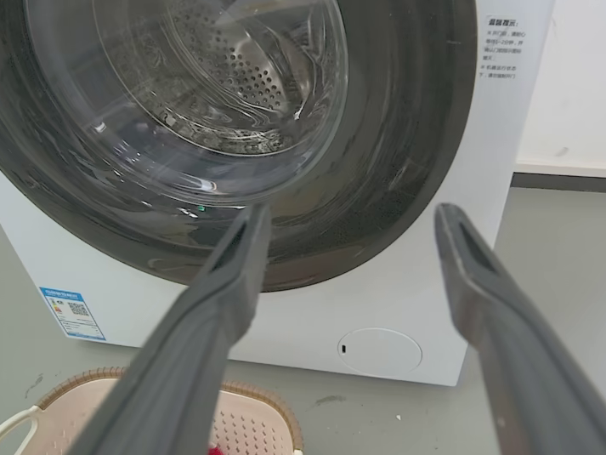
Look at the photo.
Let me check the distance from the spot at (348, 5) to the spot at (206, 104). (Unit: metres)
~0.215 metres
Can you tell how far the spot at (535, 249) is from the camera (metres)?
~0.850 metres
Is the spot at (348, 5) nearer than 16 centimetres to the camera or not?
no
